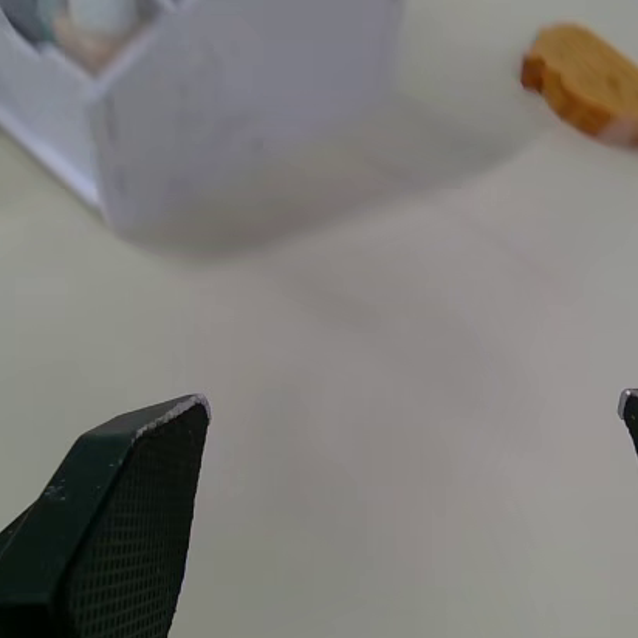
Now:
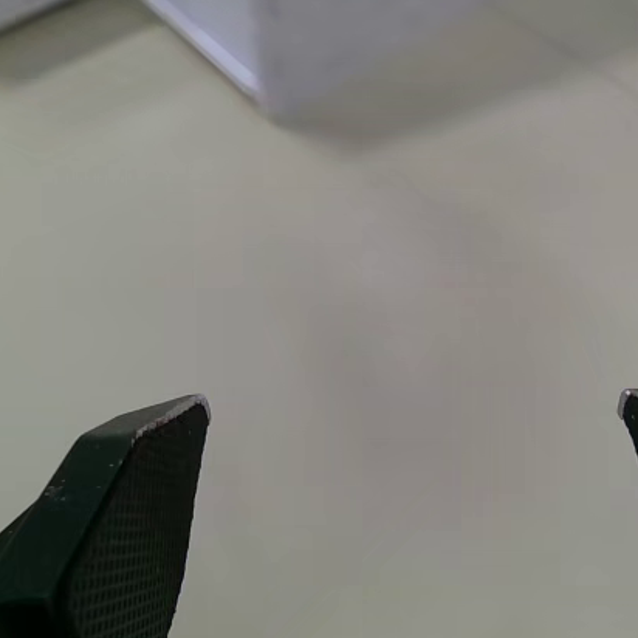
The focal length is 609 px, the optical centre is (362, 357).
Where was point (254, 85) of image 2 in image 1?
[98, 200]
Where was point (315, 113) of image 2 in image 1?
[161, 227]
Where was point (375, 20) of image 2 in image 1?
[220, 143]
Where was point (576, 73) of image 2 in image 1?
[410, 194]
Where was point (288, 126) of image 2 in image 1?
[133, 239]
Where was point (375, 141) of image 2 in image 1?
[221, 255]
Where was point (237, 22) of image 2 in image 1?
[79, 140]
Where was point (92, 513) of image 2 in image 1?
on the gripper
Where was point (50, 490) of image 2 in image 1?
on the gripper
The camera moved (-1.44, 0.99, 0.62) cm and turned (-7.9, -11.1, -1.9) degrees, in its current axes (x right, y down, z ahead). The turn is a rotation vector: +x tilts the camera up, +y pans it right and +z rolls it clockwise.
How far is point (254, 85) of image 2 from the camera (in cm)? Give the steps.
Same point in image 1: (98, 200)
Lens distortion: small
With the camera's turn undone = (98, 200) rotated by (7.9, 11.1, 1.9) degrees = (227, 113)
Parallax in y = 113 - 85 = 28 px
Pixels from centre = 113 - 357 = -244 px
Depth = (focal length * move down - pixels from centre * move ahead) / parallax = (609 * 0.99 - (-244) * 0.62) / 28 = (602.91 - (-151.28)) / 28 = 754.19 / 28 = 26.9 cm
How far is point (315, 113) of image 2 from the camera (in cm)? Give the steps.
Same point in image 1: (161, 227)
Lens distortion: small
With the camera's turn undone = (161, 227) rotated by (7.9, 11.1, 1.9) degrees = (286, 139)
Parallax in x = 286 - 315 = -29 px
Pixels from centre = 286 - 362 = -76 px
Depth = (focal length * move right - pixels from centre * move ahead) / parallax = (609 * (-1.44) - (-76) * 0.62) / (-29) = (-876.96 - (-47.12)) / (-29) = -829.84 / (-29) = 28.6 cm
